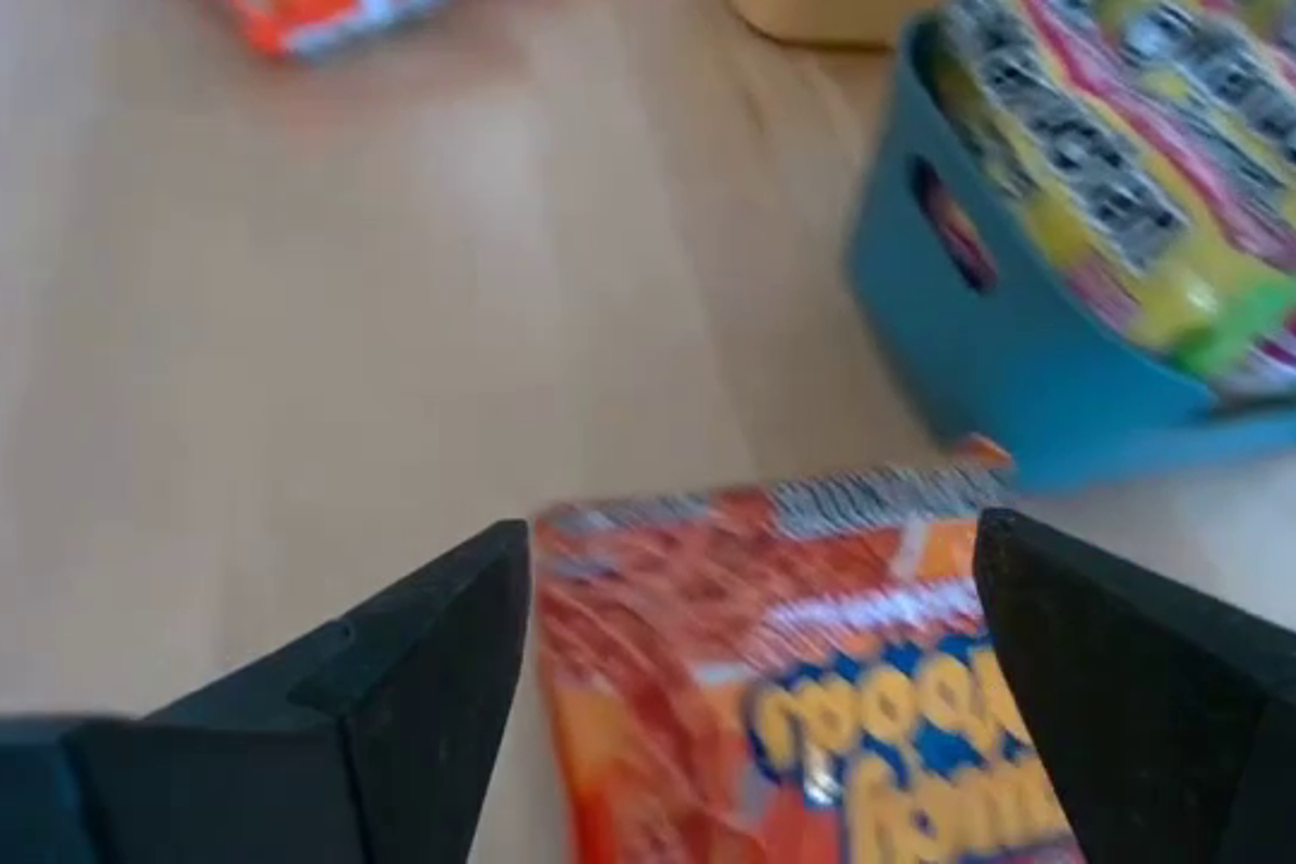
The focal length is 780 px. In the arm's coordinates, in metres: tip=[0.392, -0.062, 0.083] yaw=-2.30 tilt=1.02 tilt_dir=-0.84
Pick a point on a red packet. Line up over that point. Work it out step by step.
Red packet: at (802, 649)
Where the gripper would land: (670, 694)
Gap right in the image ≈ 0.027 m
Gap up in the image ≈ 0.011 m
Image right, in the arm's axes = (cos(yaw), sin(yaw)) = (cos(-2.30), sin(-2.30)) = (-0.666, -0.746)
Image up, in the arm's axes = (-sin(yaw), cos(yaw)) = (0.746, -0.666)
Move = gap right × image right + gap up × image up = 0.027 × (-0.666, -0.746) + 0.011 × (0.746, -0.666) = (-0.010, -0.027) m
Target = tip + move = (0.392, -0.062) + (-0.010, -0.027) = (0.382, -0.089) m
Length of the move = √((-0.010)² + (-0.027)²) = 0.029 m
Lined up to begin with (within 0.02 m)? 0.029 ≥ 0.02, so no
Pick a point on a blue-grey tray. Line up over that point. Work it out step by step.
Blue-grey tray: at (982, 313)
Where the gripper would land: (670, 694)
Gap right in the image ≈ 0.079 m
Gap up in the image ≈ 0.098 m
Image right, in the arm's axes = (cos(yaw), sin(yaw)) = (cos(-2.30), sin(-2.30)) = (-0.666, -0.746)
Image up, in the arm's axes = (-sin(yaw), cos(yaw)) = (0.746, -0.666)
Move = gap right × image right + gap up × image up = 0.079 × (-0.666, -0.746) + 0.098 × (0.746, -0.666) = (0.020, -0.124) m
Target = tip + move = (0.392, -0.062) + (0.020, -0.124) = (0.412, -0.186) m
Length of the move = √(0.020² + (-0.124)²) = 0.126 m
Lined up to begin with (within 0.02 m)? 0.126 ≥ 0.02, so no
